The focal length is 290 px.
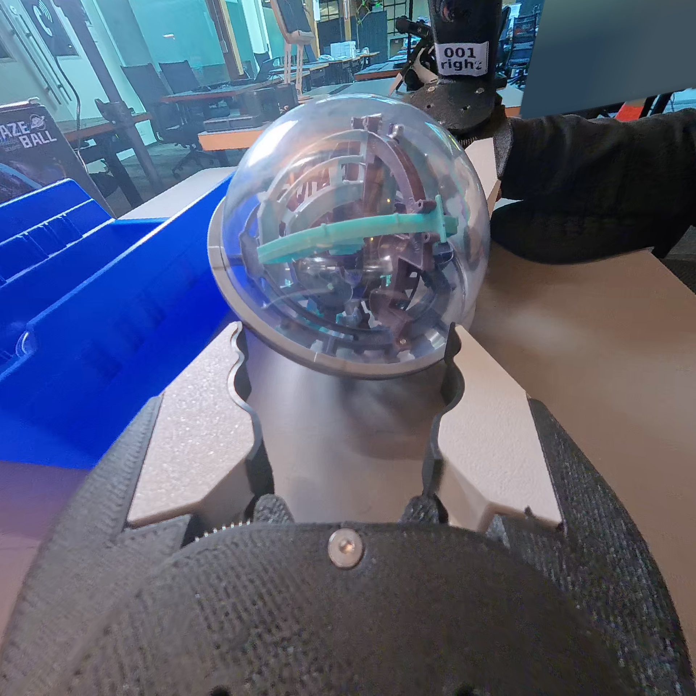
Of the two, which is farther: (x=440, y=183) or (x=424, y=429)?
(x=424, y=429)

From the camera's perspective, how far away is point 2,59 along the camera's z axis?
3192 mm

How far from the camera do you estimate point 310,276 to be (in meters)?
0.121

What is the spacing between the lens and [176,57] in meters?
4.291

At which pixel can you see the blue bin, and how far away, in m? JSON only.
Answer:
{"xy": [94, 301], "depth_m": 0.152}

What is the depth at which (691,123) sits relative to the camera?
0.270 m

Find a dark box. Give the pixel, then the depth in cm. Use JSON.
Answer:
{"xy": [26, 150], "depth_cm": 30.8}

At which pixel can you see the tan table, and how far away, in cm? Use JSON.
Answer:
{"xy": [587, 339], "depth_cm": 22.4}

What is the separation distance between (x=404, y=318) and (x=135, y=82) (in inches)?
184.46

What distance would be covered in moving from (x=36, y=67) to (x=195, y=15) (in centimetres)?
215.0

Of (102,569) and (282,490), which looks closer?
(102,569)

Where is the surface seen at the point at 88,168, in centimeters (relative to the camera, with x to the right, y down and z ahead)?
(-155.6, -107.7, 175.4)

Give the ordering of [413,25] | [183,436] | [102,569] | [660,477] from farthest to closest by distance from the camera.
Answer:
[413,25] → [660,477] → [183,436] → [102,569]

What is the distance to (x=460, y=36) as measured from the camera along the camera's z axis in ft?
0.680

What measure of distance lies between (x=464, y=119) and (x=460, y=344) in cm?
22.0

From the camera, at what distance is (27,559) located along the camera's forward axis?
0.154m

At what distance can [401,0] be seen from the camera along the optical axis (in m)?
4.638

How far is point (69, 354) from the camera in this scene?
14.4 centimetres

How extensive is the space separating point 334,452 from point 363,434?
2.2 centimetres

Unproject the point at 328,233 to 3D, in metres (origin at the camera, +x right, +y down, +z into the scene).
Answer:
(-0.007, -0.043, 0.111)

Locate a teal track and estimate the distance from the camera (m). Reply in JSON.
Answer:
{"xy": [354, 233], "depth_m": 0.111}

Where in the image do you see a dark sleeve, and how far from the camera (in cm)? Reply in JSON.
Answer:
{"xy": [599, 181], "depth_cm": 28.9}
